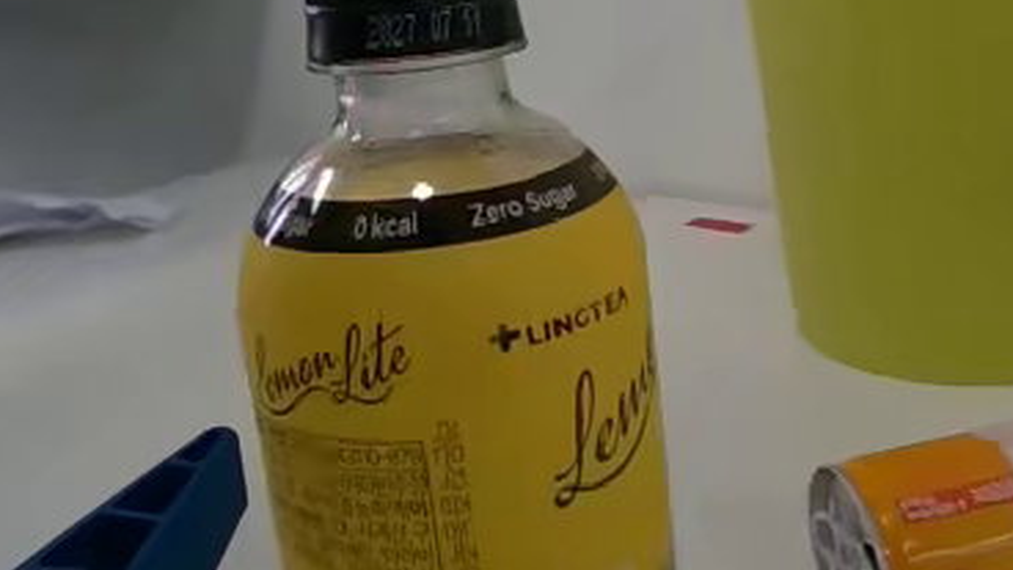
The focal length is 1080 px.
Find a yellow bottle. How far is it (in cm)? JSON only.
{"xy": [452, 362], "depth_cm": 14.3}
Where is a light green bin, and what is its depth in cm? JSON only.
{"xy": [964, 81], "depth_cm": 41.1}
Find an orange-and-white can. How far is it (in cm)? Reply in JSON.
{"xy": [937, 546], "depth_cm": 26.8}
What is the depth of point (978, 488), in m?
0.279
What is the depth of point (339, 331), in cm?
14.4
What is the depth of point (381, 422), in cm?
14.4
